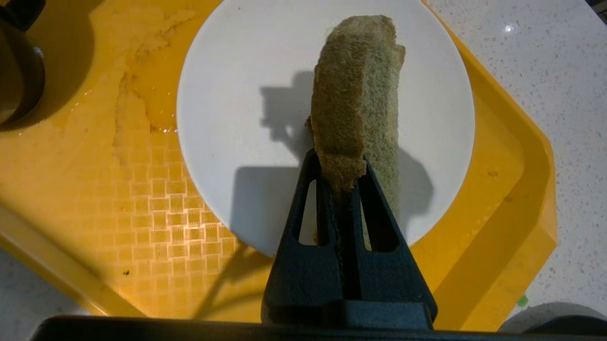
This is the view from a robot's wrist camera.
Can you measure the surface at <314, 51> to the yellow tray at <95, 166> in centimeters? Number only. 15.5
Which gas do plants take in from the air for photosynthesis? Carbon dioxide
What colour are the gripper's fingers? Black
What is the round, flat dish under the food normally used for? It is normally used for holding and serving food.
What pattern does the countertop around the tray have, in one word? Speckled
